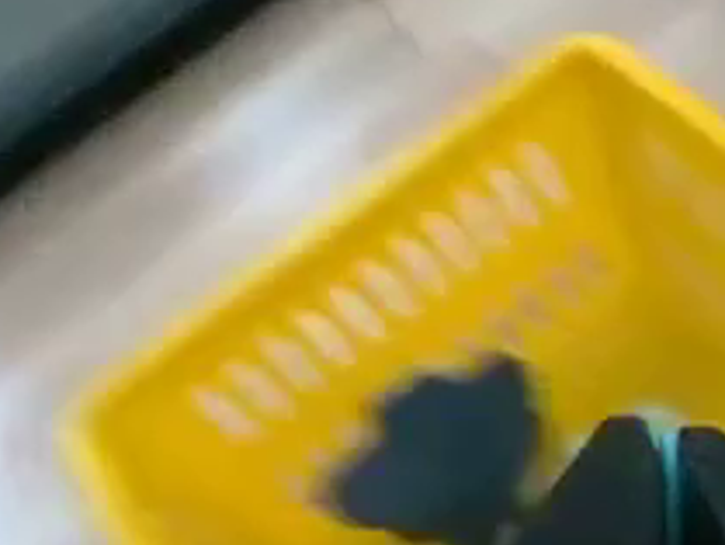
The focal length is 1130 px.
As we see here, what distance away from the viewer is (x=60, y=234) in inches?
13.05

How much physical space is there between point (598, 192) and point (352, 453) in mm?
69

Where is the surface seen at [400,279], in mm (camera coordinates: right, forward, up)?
(8, 205, -1)

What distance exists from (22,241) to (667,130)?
20.5 cm

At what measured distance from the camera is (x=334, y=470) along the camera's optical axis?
0.212m

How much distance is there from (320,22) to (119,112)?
66 mm

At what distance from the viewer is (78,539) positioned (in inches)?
10.40

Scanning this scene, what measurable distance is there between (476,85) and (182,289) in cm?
9.3

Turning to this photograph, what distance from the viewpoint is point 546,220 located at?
0.700 feet

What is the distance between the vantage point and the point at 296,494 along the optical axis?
0.719 feet

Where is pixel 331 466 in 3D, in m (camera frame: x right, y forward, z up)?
(-0.005, 0.213, -0.036)

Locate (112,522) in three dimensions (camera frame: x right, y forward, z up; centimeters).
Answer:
(-3.8, 18.7, -4.0)

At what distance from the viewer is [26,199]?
0.344 m

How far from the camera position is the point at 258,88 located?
1.102ft

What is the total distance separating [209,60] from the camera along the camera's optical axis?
0.354 meters

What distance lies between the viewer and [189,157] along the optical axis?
0.331 m

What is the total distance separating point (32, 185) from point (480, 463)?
194 mm
